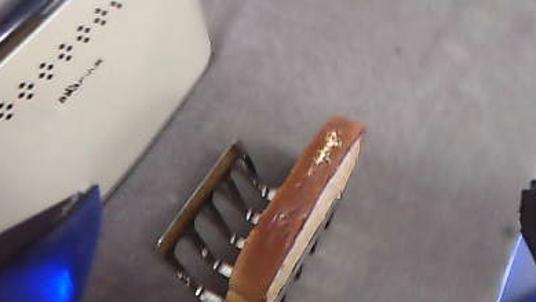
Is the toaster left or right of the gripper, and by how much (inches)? 5.2in left.
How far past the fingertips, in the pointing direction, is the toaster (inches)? 6.7in.
